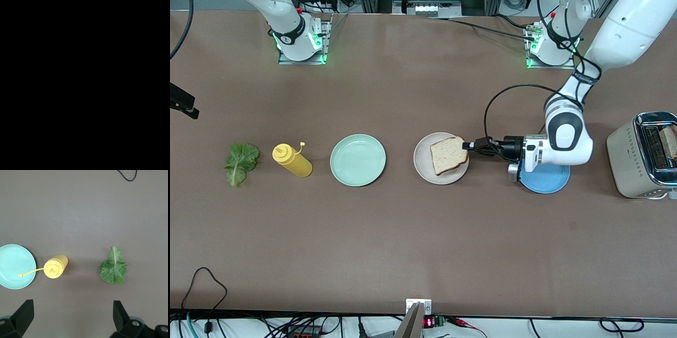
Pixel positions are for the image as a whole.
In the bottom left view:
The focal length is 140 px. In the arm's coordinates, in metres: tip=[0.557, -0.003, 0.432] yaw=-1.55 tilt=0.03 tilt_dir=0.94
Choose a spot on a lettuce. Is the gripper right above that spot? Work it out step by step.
Lettuce: pixel (112, 269)
Going straight down, the gripper lands at: (82, 258)
Offset right in the picture: about 0.128 m
Offset up in the picture: about -0.049 m
Picture right, in the arm's axes = (cos(yaw), sin(yaw)) = (cos(-1.55), sin(-1.55)) = (0.021, -1.000)
Picture up, in the arm's axes = (-sin(yaw), cos(yaw)) = (1.000, 0.021)
Move = offset right * picture right + offset up * picture up = 0.128 * (0.021, -1.000) + (-0.049) * (1.000, 0.021) = (-0.046, -0.129) m
Goal = tip + move = (0.557, -0.003) + (-0.046, -0.129) = (0.511, -0.132) m
Length of the move = sqrt((-0.046)^2 + (-0.129)^2) = 0.137 m
Lined up (within 0.02 m)? 0.137 >= 0.02, so no
